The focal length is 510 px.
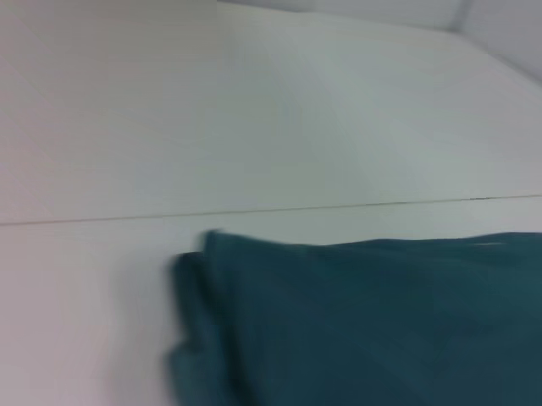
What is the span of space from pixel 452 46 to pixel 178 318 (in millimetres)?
976

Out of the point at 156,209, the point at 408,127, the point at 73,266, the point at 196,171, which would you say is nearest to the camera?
the point at 73,266

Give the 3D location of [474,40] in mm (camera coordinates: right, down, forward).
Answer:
(448, -357, 1116)

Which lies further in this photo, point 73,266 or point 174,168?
point 174,168

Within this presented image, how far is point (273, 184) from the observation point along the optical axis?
46.2cm

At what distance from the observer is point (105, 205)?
37.7cm

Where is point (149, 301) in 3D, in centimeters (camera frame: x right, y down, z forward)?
(-7.0, 5.8, 31.4)

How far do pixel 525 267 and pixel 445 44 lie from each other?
756 millimetres

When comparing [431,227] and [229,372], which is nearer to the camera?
[229,372]

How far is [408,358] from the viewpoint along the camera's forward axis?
31.1 centimetres

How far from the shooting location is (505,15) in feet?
3.456

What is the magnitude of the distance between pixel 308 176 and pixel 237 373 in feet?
0.896

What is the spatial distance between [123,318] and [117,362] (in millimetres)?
30

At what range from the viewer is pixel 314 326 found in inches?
11.58

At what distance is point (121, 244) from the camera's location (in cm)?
34.9

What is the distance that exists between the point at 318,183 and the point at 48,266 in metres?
0.255

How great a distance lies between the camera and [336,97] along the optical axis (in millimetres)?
679

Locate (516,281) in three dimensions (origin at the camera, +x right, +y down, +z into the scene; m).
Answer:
(0.209, 0.062, 0.434)

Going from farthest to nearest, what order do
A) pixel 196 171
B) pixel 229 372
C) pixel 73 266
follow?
1. pixel 196 171
2. pixel 73 266
3. pixel 229 372

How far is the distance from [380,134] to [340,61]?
0.238m

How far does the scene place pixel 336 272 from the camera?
349 mm

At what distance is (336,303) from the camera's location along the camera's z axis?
0.324 m
